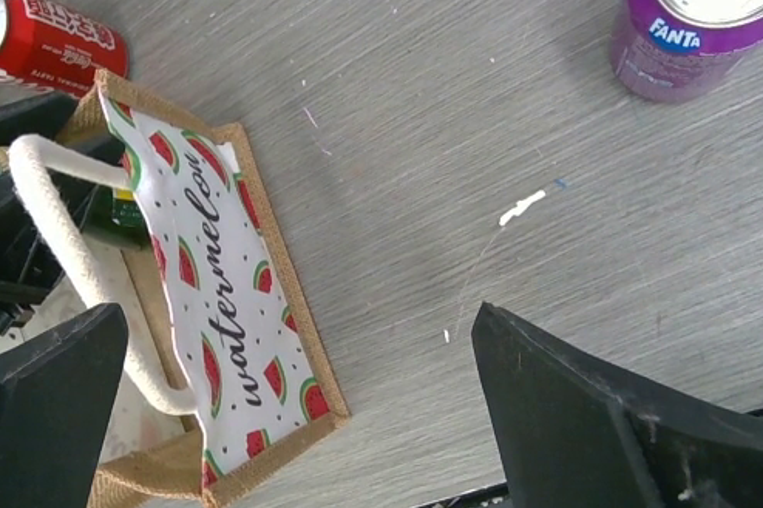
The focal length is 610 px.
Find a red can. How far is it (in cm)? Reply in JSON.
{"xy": [14, 36], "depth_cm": 37.0}
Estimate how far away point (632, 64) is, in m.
0.293
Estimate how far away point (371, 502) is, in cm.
40.4
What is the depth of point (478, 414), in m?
0.377
